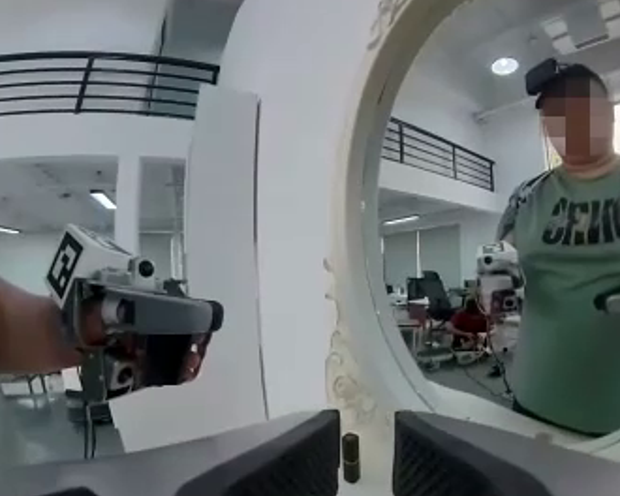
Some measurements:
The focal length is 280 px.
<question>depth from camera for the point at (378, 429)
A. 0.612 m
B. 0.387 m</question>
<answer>B.</answer>
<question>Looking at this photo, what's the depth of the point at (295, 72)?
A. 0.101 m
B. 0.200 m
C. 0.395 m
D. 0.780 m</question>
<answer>D.</answer>
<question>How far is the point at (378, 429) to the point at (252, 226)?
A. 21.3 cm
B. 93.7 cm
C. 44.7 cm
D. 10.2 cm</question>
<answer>B.</answer>
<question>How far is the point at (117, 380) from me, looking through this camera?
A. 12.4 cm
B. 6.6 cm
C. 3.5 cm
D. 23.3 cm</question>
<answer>D.</answer>
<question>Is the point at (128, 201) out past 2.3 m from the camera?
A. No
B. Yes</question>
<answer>B.</answer>
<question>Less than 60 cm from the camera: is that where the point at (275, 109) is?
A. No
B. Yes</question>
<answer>A.</answer>
